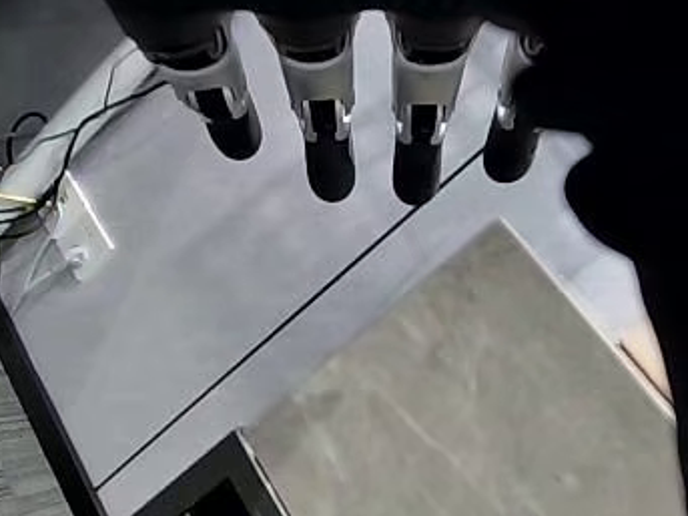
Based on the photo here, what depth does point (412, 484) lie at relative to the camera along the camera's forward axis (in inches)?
10.61

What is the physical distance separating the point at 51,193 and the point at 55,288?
0.14 m

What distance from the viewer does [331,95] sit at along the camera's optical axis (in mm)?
161

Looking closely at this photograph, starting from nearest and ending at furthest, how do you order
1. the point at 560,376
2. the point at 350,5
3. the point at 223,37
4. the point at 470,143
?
the point at 350,5, the point at 223,37, the point at 560,376, the point at 470,143

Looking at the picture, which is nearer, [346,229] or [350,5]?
[350,5]

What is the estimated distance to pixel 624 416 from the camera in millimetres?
241

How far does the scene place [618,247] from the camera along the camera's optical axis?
0.07m

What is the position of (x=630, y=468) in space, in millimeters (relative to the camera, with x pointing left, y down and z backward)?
(-113, 83, -238)

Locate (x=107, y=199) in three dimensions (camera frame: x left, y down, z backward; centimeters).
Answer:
(33.8, -8.2, -92.6)

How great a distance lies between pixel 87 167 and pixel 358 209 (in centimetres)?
43.0

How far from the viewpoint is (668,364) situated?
69 mm

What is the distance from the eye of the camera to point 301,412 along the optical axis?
29.7 cm

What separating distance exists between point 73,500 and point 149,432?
154 mm

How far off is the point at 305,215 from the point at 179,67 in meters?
0.68

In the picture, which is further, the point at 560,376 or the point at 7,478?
the point at 7,478

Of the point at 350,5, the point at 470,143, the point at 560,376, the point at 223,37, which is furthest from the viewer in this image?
the point at 470,143

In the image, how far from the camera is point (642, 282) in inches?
2.63

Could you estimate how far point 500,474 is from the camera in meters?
0.26

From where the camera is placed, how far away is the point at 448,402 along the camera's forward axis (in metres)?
0.27

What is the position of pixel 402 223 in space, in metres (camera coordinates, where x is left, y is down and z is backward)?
(-0.073, -0.040, -0.762)

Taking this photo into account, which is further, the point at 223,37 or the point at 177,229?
the point at 177,229

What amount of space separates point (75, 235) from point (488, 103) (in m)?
0.60

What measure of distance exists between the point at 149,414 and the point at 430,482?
66.4cm
